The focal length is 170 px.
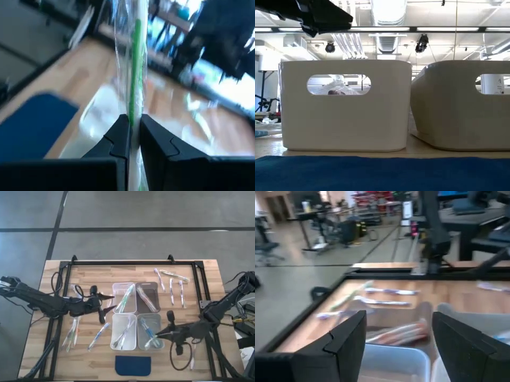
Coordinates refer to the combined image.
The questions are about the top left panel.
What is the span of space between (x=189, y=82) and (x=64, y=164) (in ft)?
2.36

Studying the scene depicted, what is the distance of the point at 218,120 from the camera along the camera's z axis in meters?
0.63

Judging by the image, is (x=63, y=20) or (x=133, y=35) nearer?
(x=133, y=35)

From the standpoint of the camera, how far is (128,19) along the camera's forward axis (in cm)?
10.0

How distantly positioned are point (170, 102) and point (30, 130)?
0.42 metres

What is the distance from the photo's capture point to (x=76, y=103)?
1.331 ft

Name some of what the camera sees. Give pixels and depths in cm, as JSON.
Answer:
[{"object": "green-accented toothbrush", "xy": [135, 63], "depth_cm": 10.1}]

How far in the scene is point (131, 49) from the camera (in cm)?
10.1

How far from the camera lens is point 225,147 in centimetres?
53.1

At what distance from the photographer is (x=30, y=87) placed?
0.38 metres

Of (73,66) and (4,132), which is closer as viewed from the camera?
(4,132)

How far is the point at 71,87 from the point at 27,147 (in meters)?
0.19

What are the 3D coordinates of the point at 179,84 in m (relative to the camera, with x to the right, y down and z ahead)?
(0.207, -0.041, 0.697)

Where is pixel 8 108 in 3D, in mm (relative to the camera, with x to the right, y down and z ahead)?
(-230, 25, 325)

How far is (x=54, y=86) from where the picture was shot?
41.6cm

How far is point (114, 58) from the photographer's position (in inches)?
24.80

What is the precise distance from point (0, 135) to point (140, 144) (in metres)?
0.29

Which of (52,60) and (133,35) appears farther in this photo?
(52,60)
